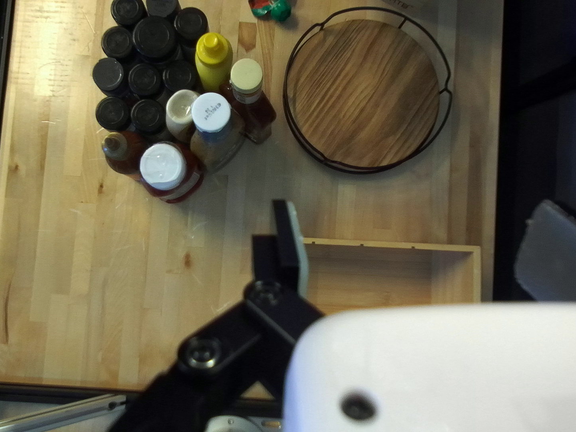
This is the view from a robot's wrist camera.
| the white lid located at (x=162, y=162) - width | 5.5 cm |
| the yellow bottle depth | 50.0 cm |
